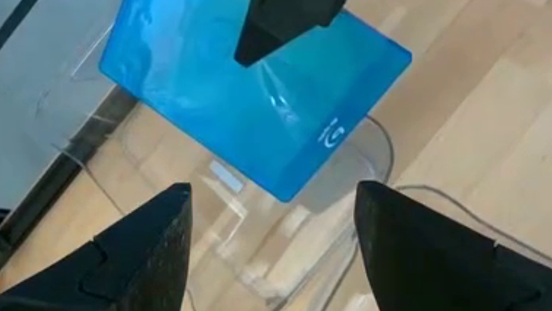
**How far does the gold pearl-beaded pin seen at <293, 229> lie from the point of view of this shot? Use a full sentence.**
This photo doesn't show any gold pearl-beaded pin.

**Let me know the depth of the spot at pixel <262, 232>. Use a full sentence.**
The estimated depth of the spot at pixel <262, 232> from the camera is 40.6cm.

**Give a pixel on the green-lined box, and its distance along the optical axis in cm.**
I don't see the green-lined box anywhere in the frame.

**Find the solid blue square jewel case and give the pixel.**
<213, 70>

